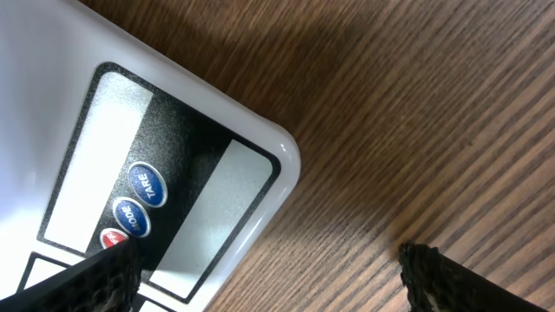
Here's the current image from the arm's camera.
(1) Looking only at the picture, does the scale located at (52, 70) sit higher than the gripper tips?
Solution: yes
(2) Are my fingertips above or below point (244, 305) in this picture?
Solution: above
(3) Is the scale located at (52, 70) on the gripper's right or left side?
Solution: left
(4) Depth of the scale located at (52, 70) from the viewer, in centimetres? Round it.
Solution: about 7 cm
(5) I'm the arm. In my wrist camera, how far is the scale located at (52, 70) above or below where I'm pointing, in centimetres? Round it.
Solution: 6 cm up
